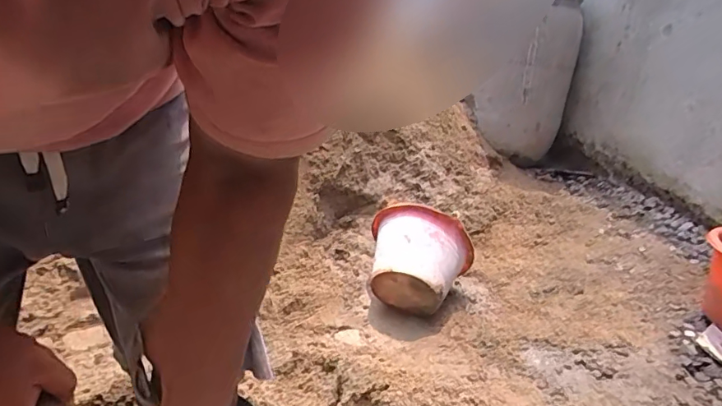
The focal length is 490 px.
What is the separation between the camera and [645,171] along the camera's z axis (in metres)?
2.068

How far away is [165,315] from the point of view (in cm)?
40.0

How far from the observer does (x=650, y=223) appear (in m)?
1.832

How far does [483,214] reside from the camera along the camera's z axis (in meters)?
1.791

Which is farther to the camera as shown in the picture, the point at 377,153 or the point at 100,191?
the point at 377,153

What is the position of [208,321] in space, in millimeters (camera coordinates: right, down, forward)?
(-120, 94, 386)

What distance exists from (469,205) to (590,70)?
4.459 feet

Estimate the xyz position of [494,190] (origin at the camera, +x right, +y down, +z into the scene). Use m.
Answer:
(0.548, -0.052, 2.006)

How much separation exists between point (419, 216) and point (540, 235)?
2.203 ft

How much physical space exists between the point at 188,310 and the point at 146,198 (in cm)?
19.9

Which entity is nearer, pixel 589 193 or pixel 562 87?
pixel 589 193

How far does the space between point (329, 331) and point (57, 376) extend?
86.7 cm

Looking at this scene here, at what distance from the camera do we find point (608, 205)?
6.631 feet

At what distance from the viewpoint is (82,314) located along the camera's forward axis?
4.054ft

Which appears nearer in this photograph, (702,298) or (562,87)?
(702,298)

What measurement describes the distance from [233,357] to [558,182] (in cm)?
227.1

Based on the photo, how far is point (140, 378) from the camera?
58.2cm

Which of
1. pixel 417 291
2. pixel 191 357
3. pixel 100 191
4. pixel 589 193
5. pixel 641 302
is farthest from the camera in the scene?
pixel 589 193

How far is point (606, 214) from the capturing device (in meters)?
1.950

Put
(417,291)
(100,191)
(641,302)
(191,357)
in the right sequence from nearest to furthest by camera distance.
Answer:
(191,357) < (100,191) < (417,291) < (641,302)

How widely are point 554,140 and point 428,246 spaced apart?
1.649 meters

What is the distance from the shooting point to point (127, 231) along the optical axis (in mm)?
528

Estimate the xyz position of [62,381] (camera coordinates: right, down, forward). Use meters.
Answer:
(-0.267, 0.159, 0.436)
